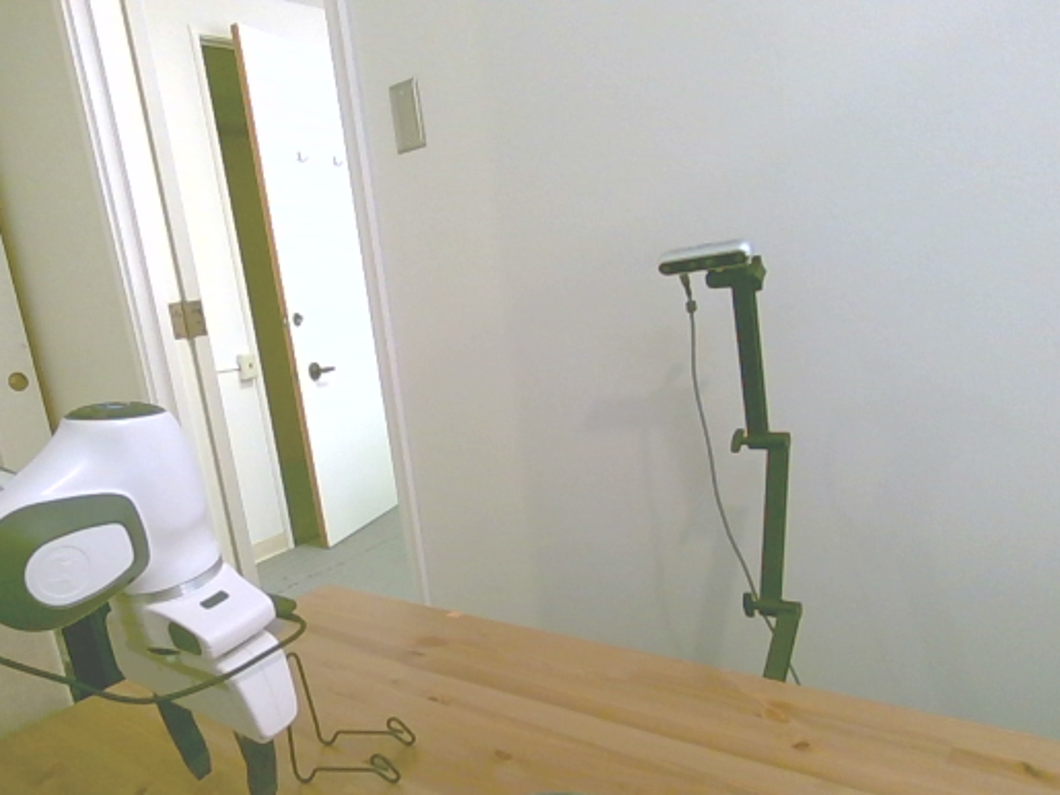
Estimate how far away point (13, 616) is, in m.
0.508
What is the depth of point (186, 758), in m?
0.718
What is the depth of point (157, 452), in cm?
56.8
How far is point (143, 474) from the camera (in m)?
0.562
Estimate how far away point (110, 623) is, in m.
0.691
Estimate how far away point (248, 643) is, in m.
0.597
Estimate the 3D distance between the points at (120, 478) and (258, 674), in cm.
17.0
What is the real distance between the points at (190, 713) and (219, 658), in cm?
16.1
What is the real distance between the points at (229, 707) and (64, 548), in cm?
18.0
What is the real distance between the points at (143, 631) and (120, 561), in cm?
8.5
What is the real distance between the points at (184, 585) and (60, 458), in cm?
12.5
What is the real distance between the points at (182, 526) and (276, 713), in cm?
15.5
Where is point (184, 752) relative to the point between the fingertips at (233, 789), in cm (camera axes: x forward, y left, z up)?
0.8, 4.6, 3.0
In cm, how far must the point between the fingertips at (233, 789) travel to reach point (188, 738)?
6.0
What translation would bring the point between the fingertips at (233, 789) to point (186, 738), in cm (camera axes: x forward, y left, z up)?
0.3, 4.2, 4.4
